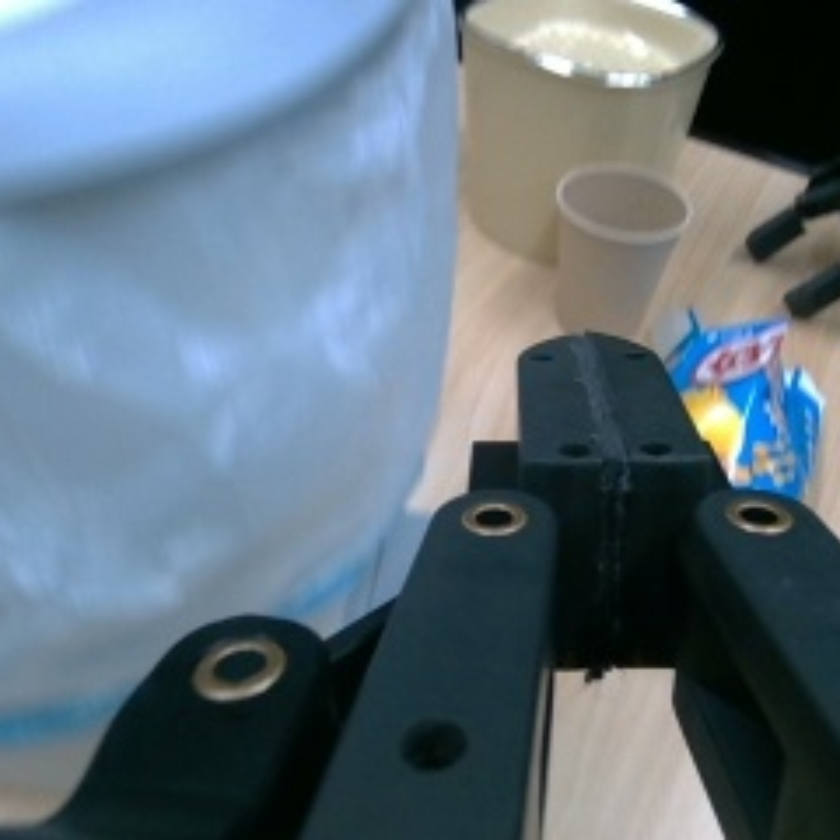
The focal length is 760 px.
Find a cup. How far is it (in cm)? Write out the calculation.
Position in the image: (624, 204)
Opposite edges: (558, 250), (673, 250)
Span in the image = 673 - 558 = 115 px
Actual span ≈ 6.3 cm
Depth = focal length · actual span / span in the image = 760 · 6.3 / 115 = 41.6 cm
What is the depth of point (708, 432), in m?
0.329
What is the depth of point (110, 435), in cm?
11.3
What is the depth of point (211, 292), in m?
0.115
